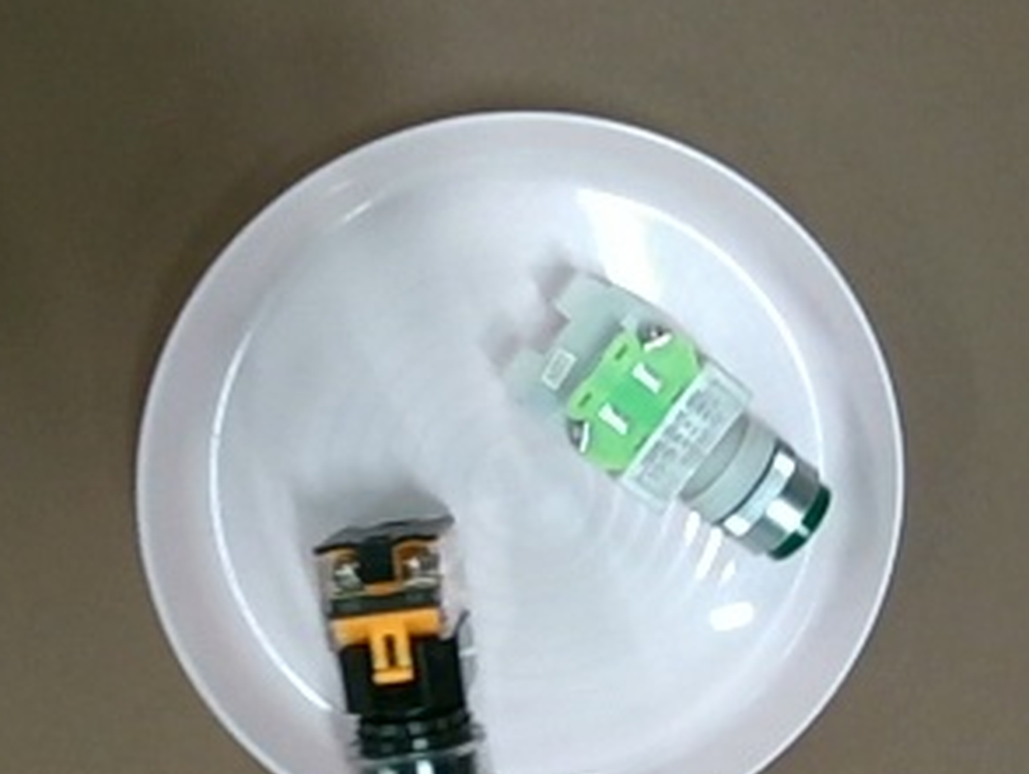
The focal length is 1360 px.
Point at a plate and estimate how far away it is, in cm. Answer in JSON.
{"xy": [652, 663], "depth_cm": 35.4}
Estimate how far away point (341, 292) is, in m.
0.320
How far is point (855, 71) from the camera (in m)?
0.328
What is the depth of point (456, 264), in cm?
32.3
